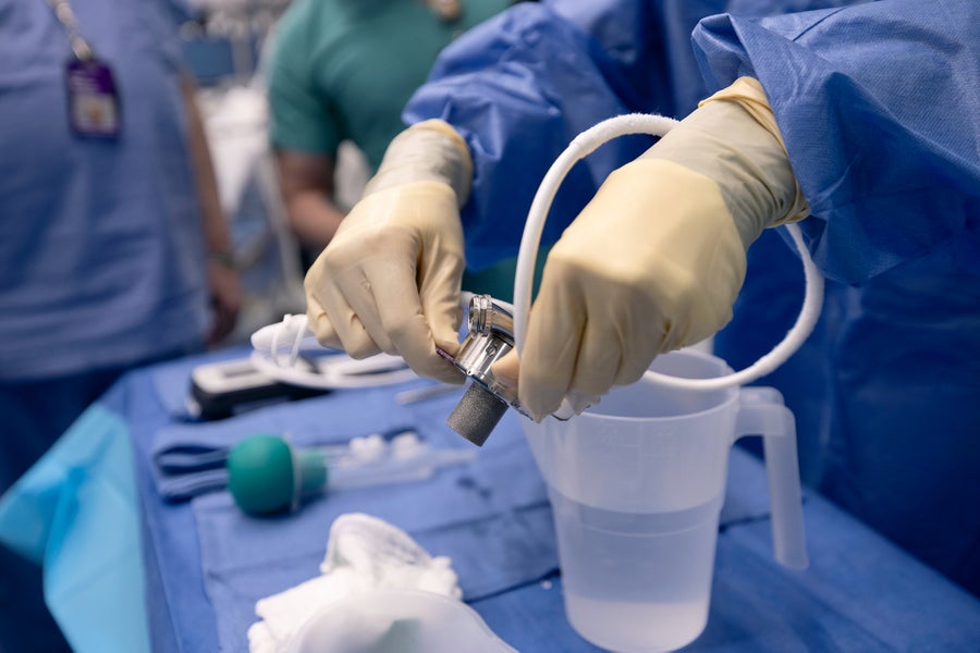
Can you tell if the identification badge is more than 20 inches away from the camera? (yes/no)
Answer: Yes.
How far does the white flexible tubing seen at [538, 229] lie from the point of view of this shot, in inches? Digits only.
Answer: 21.4
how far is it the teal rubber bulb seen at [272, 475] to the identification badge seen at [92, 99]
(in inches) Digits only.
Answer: 25.1
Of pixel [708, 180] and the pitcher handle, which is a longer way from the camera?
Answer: pitcher handle
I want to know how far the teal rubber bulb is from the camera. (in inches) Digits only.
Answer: 32.1
